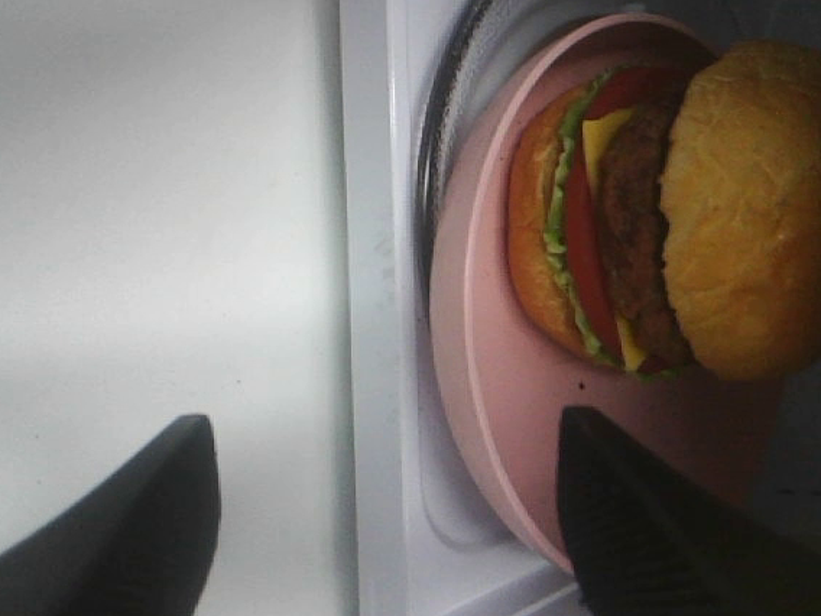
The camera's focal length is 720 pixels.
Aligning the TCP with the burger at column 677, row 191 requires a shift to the right.
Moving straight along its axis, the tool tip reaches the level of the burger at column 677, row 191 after 9.5cm.
